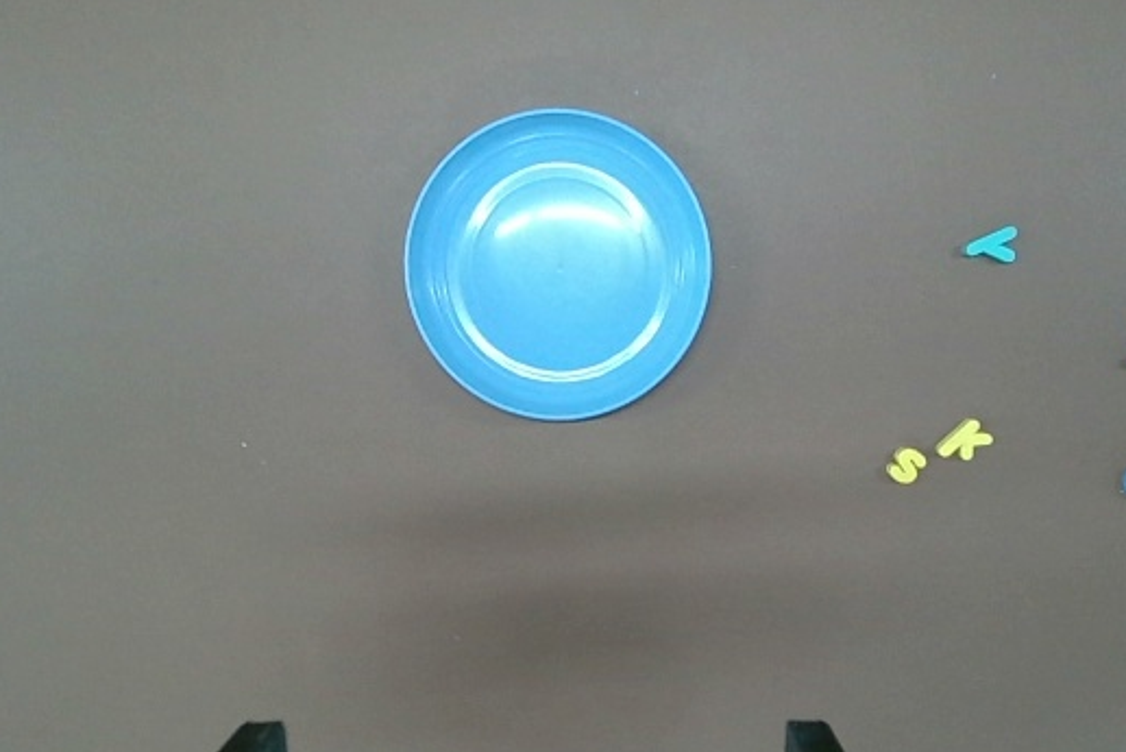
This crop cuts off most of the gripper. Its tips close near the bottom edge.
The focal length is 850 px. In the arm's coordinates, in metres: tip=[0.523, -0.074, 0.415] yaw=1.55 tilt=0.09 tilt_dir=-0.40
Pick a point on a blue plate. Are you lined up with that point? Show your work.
Blue plate: at (558, 253)
Going straight down, the gripper lands at: (597, 411)
Offset right in the picture ≈ -0.024 m
Offset up in the picture ≈ 0.103 m
Picture right, in the arm's axes = (cos(yaw), sin(yaw)) = (cos(1.55), sin(1.55)) = (0.021, 1.000)
Picture up, in the arm's axes = (-sin(yaw), cos(yaw)) = (-1.000, 0.021)
Move = offset right * picture right + offset up * picture up = -0.024 * (0.021, 1.000) + 0.103 * (-1.000, 0.021) = (-0.104, -0.022) m
New position = tip + move = (0.523, -0.074) + (-0.104, -0.022) = (0.419, -0.096) m
Length of the move = sqrt((-0.104)^2 + (-0.022)^2) = 0.106 m
Lined up (within 0.02 m)? 0.106 >= 0.02, so no
